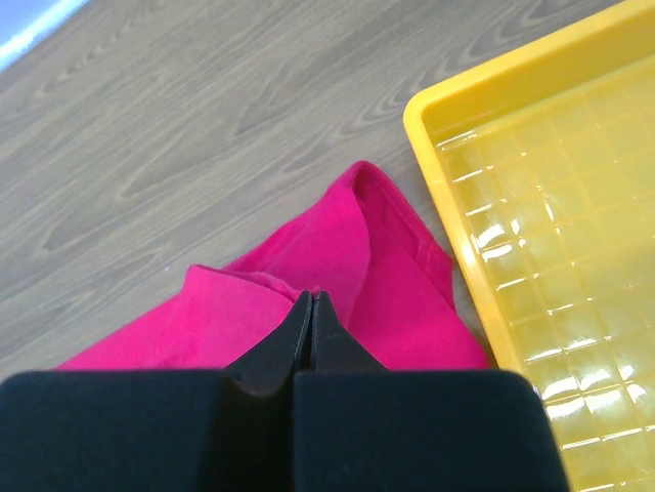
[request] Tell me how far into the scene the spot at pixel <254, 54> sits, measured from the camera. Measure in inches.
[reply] Approximately 14.6in.
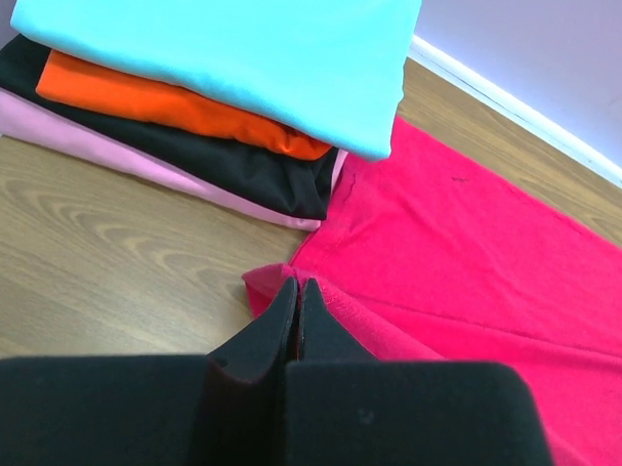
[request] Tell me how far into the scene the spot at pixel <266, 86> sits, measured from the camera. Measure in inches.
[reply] Approximately 9.5in.
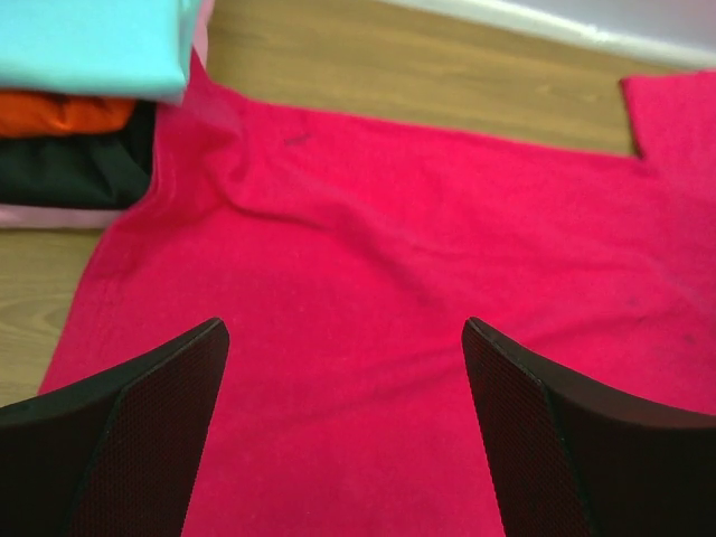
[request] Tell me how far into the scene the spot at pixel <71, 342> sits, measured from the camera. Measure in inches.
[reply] Approximately 9.9in.
